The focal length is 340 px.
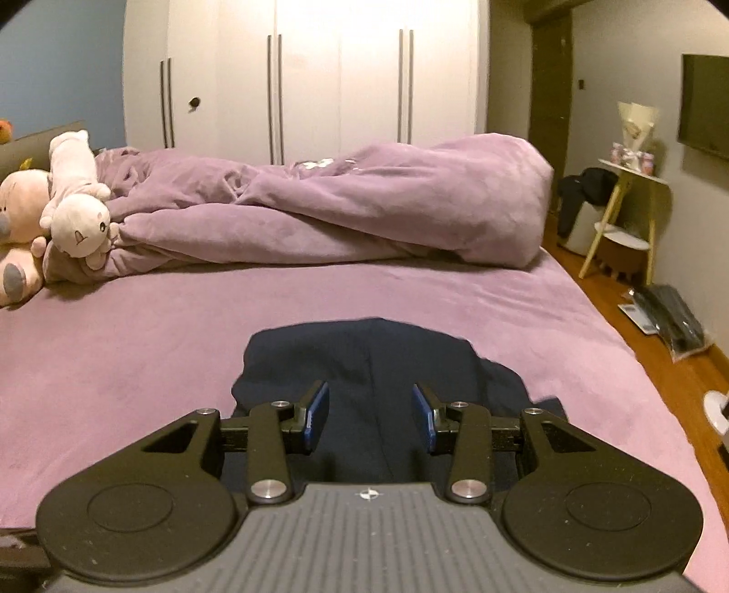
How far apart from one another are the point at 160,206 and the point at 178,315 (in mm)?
333

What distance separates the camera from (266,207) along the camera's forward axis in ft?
2.190

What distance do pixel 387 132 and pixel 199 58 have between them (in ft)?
4.432

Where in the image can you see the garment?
(364,360)

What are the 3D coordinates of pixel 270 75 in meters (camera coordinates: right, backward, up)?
(-0.598, -1.651, 1.397)

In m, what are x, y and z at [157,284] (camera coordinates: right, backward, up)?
(-0.450, -0.626, 0.047)

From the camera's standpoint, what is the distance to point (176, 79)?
1602mm

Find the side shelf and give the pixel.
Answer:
(642, 175)

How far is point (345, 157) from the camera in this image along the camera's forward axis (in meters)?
1.033

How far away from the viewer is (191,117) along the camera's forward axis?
1758 millimetres

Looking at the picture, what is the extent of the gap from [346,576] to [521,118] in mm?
3973

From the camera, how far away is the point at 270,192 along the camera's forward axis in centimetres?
66.3

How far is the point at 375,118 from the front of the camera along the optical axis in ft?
5.961

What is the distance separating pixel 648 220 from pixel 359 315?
6.510ft

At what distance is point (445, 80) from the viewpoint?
5.467 ft

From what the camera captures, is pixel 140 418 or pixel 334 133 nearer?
pixel 140 418

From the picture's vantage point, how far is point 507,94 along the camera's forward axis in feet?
9.473

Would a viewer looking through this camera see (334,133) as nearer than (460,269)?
No
